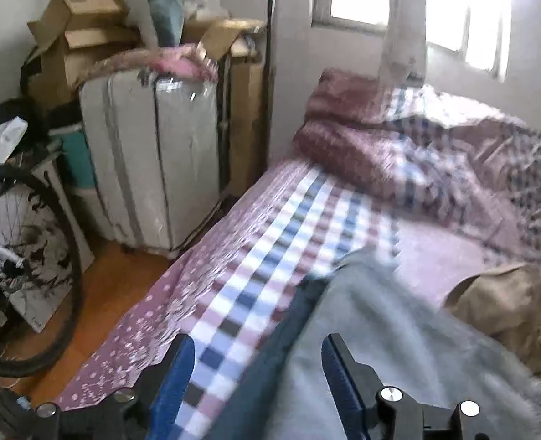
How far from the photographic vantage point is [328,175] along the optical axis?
719mm

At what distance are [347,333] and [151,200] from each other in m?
0.818

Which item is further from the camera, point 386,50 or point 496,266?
point 386,50

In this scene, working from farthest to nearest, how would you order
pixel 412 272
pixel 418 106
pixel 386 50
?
pixel 386 50, pixel 418 106, pixel 412 272

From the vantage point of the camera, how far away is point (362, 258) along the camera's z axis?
0.259m

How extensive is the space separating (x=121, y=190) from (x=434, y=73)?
140.7 centimetres

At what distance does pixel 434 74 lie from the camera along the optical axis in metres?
1.018

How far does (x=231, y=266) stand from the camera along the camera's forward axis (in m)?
0.397

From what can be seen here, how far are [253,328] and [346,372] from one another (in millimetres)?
254

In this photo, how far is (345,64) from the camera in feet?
3.746

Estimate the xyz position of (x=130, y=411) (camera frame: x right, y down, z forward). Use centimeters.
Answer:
(-3.9, 5.2, 5.8)

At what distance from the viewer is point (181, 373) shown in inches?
3.32

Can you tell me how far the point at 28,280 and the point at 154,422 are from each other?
1.029 meters

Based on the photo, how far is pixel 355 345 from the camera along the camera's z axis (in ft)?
0.662

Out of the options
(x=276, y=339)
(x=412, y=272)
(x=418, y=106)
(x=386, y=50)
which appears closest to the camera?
(x=276, y=339)

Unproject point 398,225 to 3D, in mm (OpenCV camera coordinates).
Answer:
(282, 2, 575)

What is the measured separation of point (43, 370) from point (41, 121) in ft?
3.026

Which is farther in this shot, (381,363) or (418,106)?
(418,106)

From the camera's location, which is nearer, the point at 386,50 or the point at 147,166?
the point at 147,166

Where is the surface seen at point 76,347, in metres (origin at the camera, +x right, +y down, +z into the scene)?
(-0.644, 0.394, 0.690)

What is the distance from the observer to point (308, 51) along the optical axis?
1.174m

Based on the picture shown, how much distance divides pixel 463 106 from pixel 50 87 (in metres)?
1.518

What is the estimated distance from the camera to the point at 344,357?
86 millimetres
